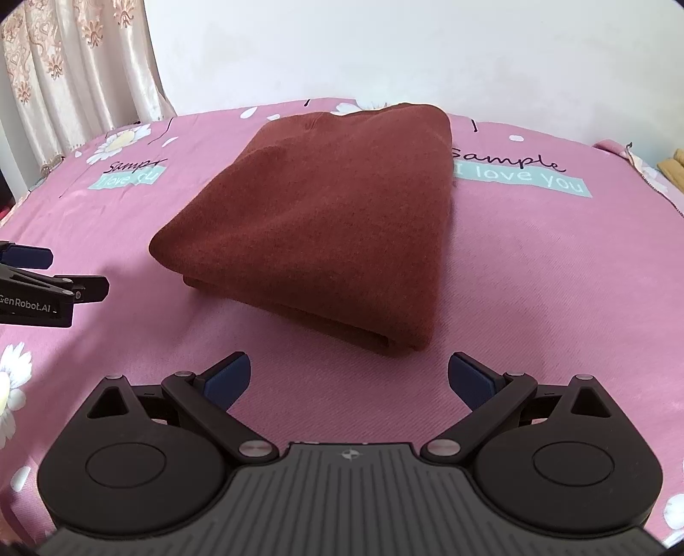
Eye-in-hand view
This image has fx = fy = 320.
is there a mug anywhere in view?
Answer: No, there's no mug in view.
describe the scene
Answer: A folded rust-brown cloth item lies on a pink sheet printed with white daisies and lettering. A black two-fingered gripper is in the foreground, with part of another black device at the left edge. Behind are a pale wall and a patterned curtain.
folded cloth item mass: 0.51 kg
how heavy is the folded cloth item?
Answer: 0.51 kg
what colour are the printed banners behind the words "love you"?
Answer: The banners are a light teal.
The white wall seen at (385,51) or the rust-brown garment seen at (325,214), which one's closer?
Answer: the rust-brown garment
